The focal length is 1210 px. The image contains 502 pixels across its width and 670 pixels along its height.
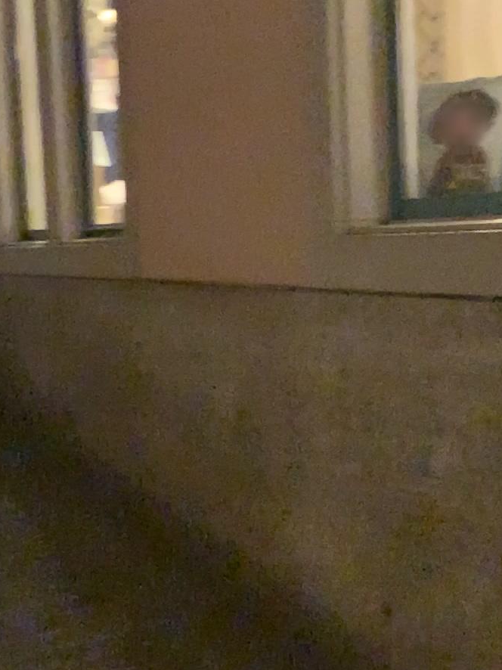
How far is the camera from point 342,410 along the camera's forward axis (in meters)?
3.09

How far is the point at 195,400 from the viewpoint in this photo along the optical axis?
155 inches

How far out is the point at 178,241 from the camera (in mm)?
4054

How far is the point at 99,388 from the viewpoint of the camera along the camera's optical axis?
4736 millimetres

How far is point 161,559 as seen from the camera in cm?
394

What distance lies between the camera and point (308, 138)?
125 inches

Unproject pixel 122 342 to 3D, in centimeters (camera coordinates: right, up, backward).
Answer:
(-48, -3, -448)

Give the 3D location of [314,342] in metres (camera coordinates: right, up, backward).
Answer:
(0.17, -0.02, -3.22)

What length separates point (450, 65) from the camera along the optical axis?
3.17m

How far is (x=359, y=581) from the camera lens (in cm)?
300

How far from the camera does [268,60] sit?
3.40 m

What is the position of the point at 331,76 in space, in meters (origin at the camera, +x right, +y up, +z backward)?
(0.21, 0.67, -3.11)
